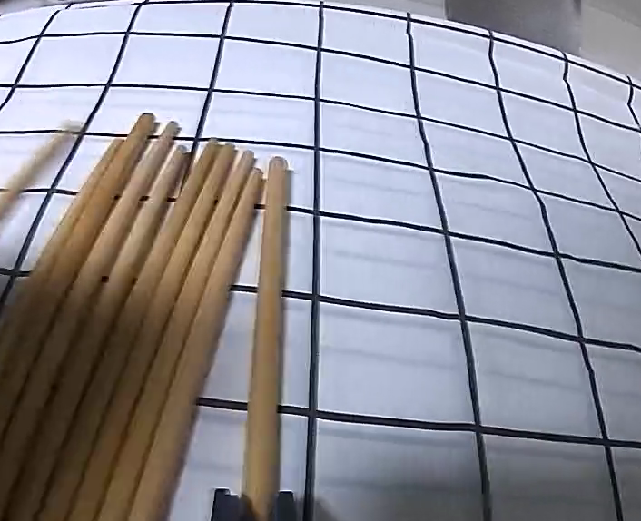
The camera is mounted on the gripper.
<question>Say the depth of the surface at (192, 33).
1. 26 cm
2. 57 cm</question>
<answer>1. 26 cm</answer>
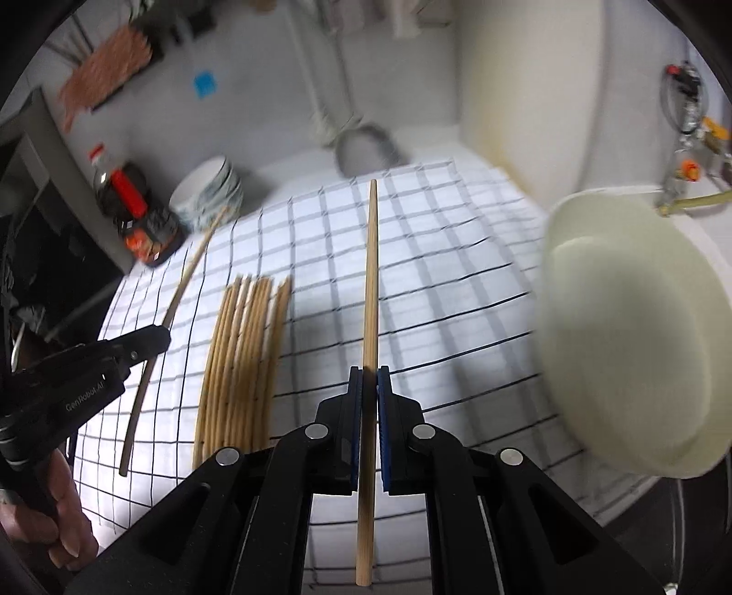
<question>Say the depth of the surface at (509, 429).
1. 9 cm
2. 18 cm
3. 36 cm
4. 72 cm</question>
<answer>2. 18 cm</answer>
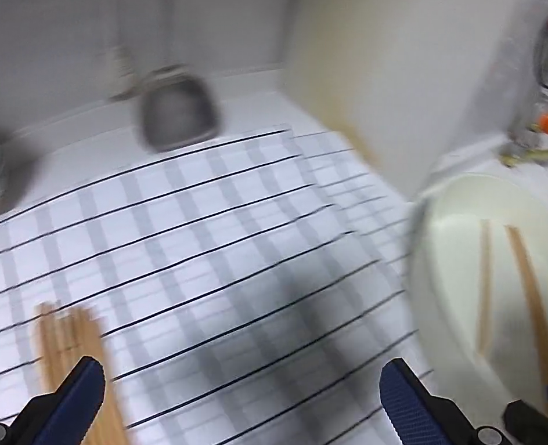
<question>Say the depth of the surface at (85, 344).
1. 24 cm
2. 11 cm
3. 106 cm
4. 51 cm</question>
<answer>1. 24 cm</answer>
